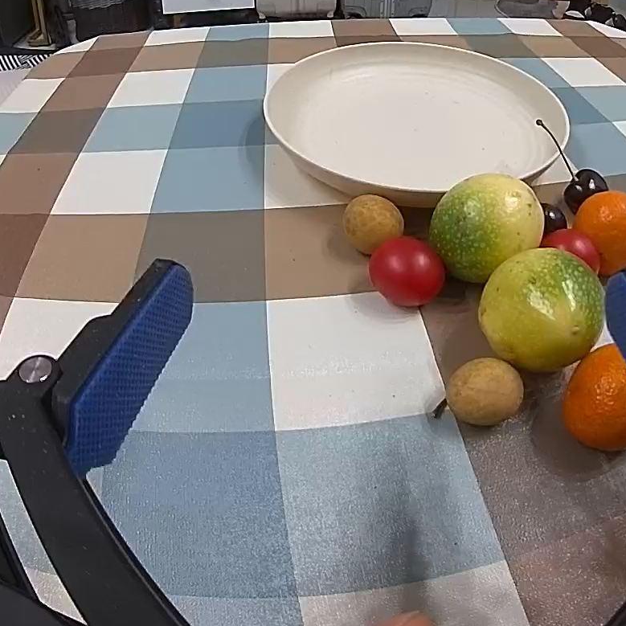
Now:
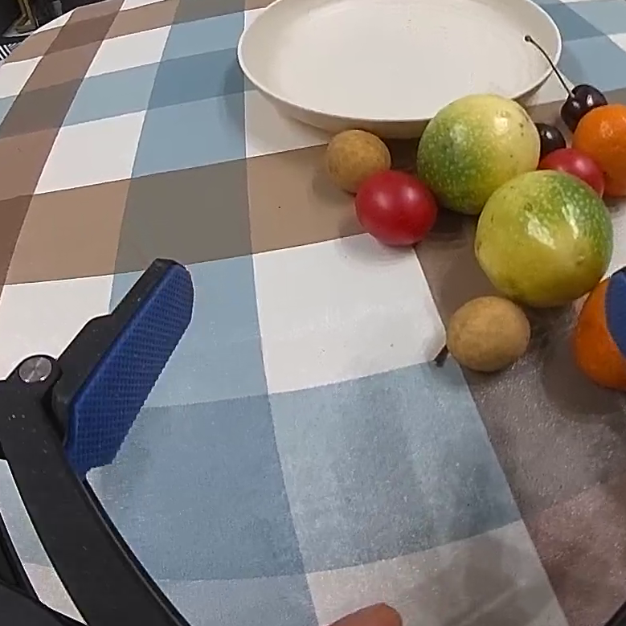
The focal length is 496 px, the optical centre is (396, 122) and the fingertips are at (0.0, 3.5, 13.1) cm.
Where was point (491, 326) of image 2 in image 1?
[490, 384]
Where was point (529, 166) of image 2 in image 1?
[533, 244]
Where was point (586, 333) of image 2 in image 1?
[574, 396]
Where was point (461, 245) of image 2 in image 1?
[464, 311]
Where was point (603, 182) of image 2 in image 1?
[599, 263]
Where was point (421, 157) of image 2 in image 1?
[434, 227]
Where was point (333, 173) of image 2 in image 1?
[350, 234]
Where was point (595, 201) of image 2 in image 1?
[592, 279]
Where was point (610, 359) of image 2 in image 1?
[595, 420]
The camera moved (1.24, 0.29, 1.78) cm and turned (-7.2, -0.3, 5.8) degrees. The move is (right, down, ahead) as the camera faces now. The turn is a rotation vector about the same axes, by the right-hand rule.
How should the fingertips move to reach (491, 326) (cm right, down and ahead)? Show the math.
Match in image 1: (490, 384)
Lens distortion: too large to triangulate
Depth ≈ 16.4 cm
Right of the camera ≈ 3.4 cm
Down from the camera ≈ 7.3 cm
Offset = (right, down, depth) − fingertips = (3.4, 7.3, 16.4) − (0.0, 3.5, 13.1) = (3.4, 3.8, 3.3) cm
Between the fingers? no
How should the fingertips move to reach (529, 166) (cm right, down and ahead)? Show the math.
Match in image 1: (533, 244)
Lens distortion: too large to triangulate
Depth ≈ 21.9 cm
Right of the camera = (x − centre x) × depth / focal length = (529 − 396) × 21.9 / 496 = 5.9 cm
Down from the camera = (y − centre y) × depth / focal length = (166 − 122) × 21.9 / 496 = 1.9 cm
Offset = (right, down, depth) − fingertips = (5.9, 1.9, 21.9) − (0.0, 3.5, 13.1) = (5.9, -1.6, 8.8) cm
Between the fingers? no
